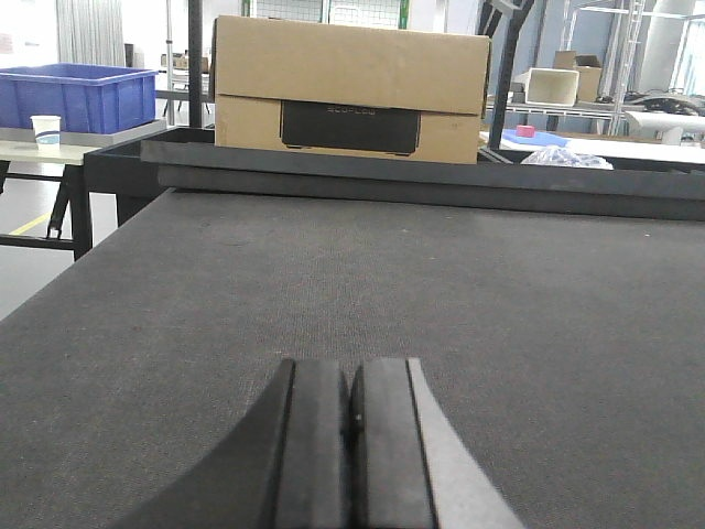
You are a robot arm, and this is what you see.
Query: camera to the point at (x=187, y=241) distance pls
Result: Approximately 68.5 cm.
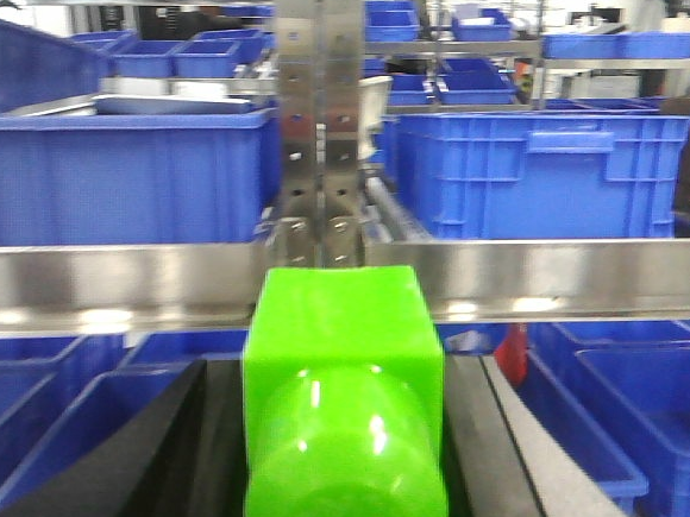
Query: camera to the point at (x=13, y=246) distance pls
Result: Approximately 66.7 cm.
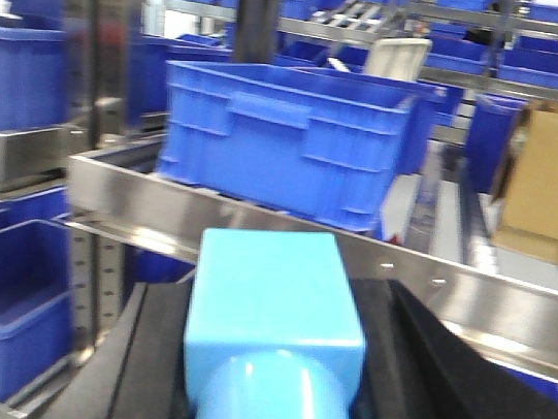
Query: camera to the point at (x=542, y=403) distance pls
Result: Approximately 7.7 cm.
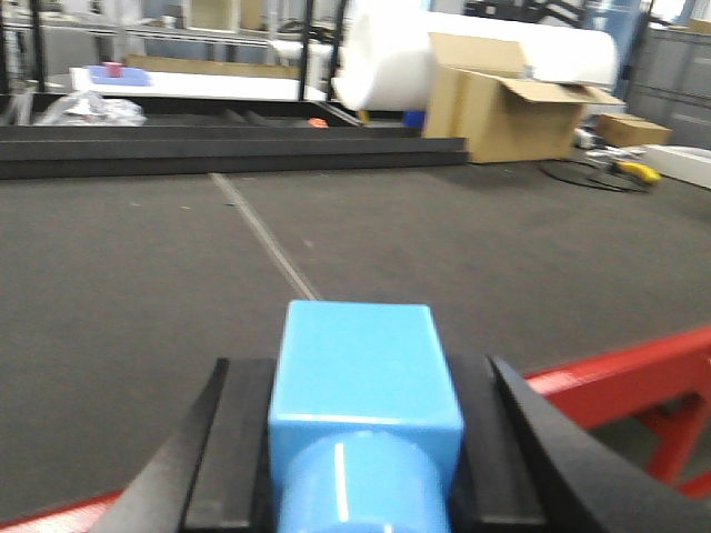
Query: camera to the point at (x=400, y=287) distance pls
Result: Approximately 90.3 cm.
